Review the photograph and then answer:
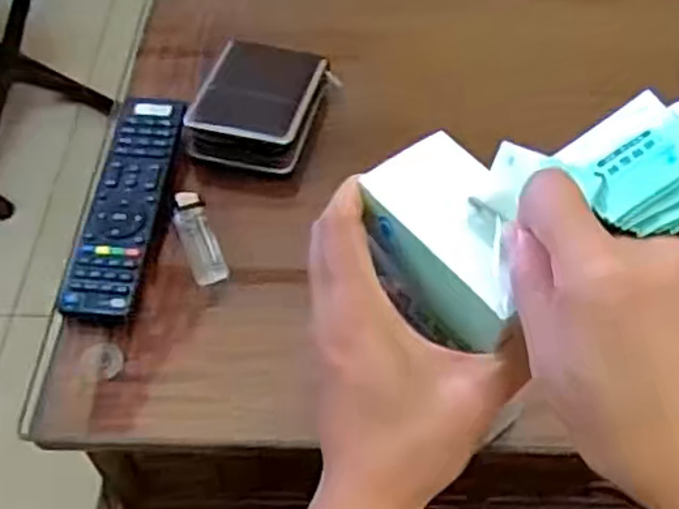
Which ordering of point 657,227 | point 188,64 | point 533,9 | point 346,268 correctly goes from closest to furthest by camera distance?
1. point 346,268
2. point 657,227
3. point 188,64
4. point 533,9

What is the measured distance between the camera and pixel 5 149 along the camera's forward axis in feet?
4.365

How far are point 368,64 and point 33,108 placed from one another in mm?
622

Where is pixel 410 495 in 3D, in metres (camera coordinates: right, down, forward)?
(0.029, 0.097, 0.317)

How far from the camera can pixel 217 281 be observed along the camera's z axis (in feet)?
1.639

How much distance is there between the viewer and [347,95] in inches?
42.09

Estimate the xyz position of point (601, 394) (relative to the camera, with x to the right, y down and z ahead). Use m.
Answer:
(0.085, 0.046, 0.255)

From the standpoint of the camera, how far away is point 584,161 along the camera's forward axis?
0.549m

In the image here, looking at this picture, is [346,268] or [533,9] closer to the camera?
[346,268]

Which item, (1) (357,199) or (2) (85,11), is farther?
(2) (85,11)

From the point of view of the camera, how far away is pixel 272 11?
0.997m

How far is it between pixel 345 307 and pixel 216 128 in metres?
0.258

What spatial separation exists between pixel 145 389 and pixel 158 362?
1.9 cm

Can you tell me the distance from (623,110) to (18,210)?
1095 mm

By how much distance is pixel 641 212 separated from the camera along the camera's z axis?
1.702 ft

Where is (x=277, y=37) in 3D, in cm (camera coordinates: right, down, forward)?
(-8.0, -27.9, 100.8)

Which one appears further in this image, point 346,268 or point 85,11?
point 85,11

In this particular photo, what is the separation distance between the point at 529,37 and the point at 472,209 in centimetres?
75.6

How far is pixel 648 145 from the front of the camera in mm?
529

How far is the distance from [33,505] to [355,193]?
1004 millimetres

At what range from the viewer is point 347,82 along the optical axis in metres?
1.054

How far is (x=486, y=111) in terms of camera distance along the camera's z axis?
1080mm

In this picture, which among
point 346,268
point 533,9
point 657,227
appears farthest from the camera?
point 533,9
